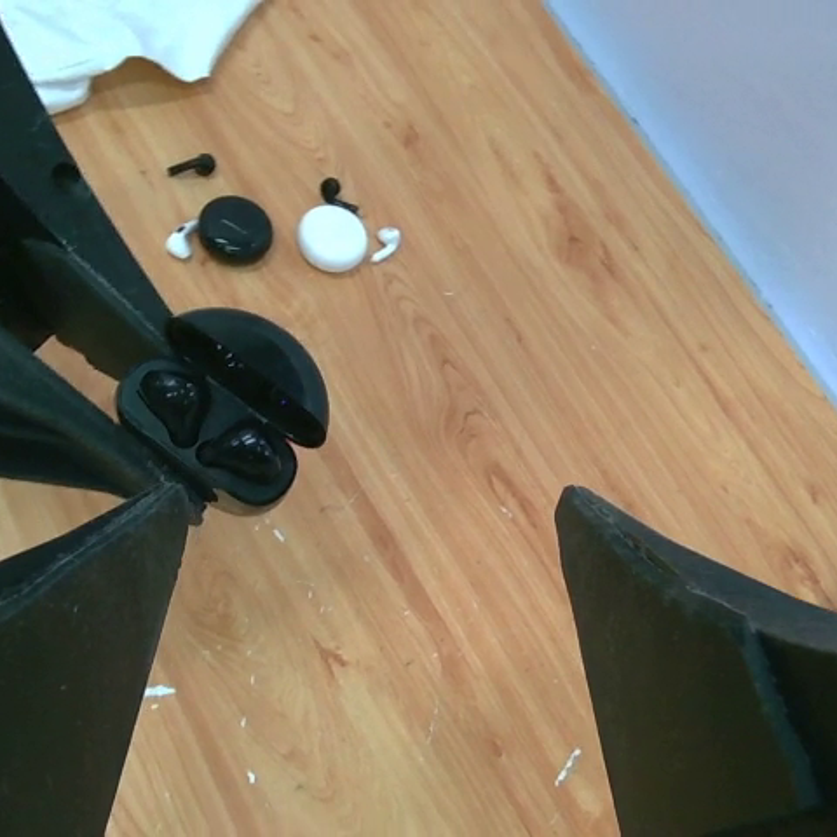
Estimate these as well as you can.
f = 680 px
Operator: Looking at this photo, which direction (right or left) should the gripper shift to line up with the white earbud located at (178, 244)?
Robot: Left
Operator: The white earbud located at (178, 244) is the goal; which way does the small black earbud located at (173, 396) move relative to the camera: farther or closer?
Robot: Farther
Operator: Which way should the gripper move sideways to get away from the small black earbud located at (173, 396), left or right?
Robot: Right
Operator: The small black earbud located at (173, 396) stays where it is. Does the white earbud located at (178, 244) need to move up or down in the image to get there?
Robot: Down
